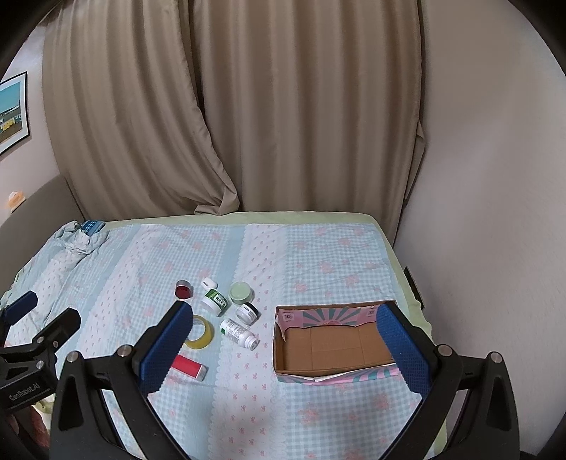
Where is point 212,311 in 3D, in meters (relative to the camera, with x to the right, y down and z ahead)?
(-0.212, 0.214, 0.599)

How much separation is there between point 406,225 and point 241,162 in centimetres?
83.8

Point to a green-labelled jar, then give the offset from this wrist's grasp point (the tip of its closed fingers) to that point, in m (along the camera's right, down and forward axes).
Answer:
[214, 300], offset (-0.197, 0.137, 0.445)

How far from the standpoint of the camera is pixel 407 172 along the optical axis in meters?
0.850

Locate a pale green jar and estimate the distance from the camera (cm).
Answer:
(241, 292), 61.8 cm

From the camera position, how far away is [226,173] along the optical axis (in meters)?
0.880

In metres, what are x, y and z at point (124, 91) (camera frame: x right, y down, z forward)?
(-0.748, -0.692, 0.628)

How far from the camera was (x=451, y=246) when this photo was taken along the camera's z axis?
0.601 m

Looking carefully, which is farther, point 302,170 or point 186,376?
point 302,170

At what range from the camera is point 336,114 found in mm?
769

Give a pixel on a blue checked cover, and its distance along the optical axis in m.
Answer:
(318, 258), 0.750 m

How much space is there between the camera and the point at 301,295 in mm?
636

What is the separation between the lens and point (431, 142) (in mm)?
683

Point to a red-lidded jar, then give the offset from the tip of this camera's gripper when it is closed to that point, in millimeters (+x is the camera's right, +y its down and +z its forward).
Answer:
(183, 289), offset (-320, 123, 495)

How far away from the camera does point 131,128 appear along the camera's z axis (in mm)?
773

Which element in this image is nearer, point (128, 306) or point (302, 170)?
point (128, 306)

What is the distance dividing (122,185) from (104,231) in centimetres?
27.6

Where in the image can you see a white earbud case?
(208,283)

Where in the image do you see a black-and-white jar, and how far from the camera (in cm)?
(247, 312), 56.1 cm

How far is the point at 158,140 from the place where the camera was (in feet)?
2.542

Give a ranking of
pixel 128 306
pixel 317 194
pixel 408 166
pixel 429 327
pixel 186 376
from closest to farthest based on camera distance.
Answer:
pixel 186 376, pixel 429 327, pixel 128 306, pixel 408 166, pixel 317 194

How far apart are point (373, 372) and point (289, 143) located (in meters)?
0.865

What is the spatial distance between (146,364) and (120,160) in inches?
46.97
